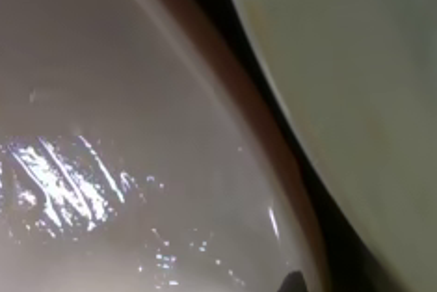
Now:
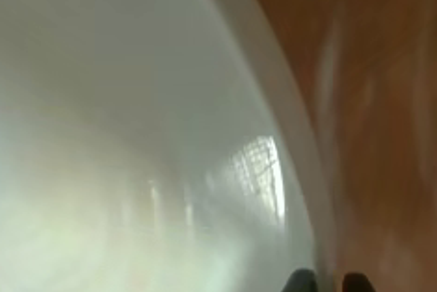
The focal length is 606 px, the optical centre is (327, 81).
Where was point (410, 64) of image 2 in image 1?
out of view
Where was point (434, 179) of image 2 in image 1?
out of view
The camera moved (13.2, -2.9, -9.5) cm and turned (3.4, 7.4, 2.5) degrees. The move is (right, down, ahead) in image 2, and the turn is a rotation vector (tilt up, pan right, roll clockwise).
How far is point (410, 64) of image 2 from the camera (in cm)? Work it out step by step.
In image 1: out of view, so can't triangulate
Depth ≈ 13.7 cm
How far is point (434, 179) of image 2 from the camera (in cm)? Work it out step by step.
In image 1: out of view, so can't triangulate
Depth ≈ 14.9 cm
